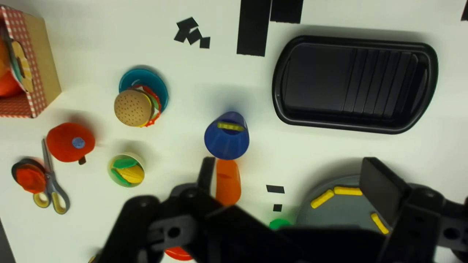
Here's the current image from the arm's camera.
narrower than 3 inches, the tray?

No.

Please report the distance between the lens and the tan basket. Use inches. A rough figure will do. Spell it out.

Twenty inches.

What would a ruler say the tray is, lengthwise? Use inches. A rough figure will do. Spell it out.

Ten inches.

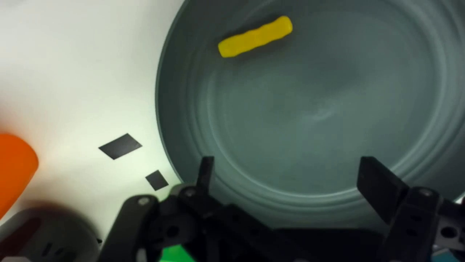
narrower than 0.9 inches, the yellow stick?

Yes.

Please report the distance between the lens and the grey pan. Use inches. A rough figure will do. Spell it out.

Eight inches.

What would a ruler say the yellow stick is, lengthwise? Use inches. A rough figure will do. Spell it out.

Two inches.

